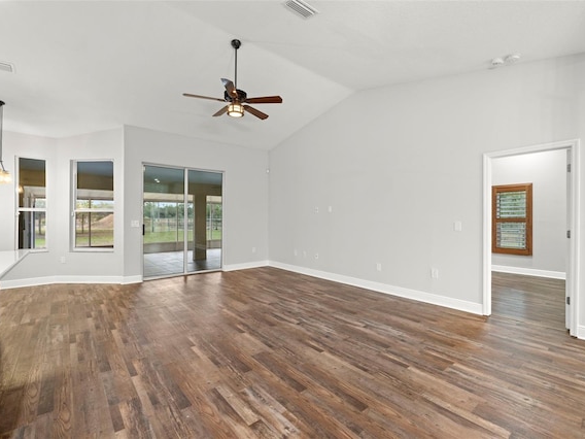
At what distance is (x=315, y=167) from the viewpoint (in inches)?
254

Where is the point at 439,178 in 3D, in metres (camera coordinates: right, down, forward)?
(2.29, -0.63, 4.33)

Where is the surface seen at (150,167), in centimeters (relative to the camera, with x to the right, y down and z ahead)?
(-301, -111, 619)

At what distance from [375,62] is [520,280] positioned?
5.32 m

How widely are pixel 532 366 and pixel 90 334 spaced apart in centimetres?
461

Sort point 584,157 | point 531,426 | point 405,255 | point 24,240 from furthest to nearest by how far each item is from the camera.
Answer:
1. point 24,240
2. point 405,255
3. point 584,157
4. point 531,426

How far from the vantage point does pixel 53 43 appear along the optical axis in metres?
3.54

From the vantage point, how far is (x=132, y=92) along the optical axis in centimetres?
476

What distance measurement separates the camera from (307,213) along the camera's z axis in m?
6.66

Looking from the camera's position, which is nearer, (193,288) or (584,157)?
(584,157)

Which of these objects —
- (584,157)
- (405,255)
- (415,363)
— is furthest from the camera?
(405,255)

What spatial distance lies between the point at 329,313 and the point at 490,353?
189 centimetres

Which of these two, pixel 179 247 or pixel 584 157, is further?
pixel 179 247

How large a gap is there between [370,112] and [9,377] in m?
5.78

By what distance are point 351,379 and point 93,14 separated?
4.61 metres

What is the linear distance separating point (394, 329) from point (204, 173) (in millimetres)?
5441

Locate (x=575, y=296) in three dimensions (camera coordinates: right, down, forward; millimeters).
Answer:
(3258, 883, 3158)

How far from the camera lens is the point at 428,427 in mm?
1817

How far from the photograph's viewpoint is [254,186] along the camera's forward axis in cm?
766

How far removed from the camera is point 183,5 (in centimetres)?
329

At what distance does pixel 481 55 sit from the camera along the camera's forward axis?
11.4ft

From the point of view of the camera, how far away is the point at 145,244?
20.8ft

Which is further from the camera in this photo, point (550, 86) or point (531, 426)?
point (550, 86)
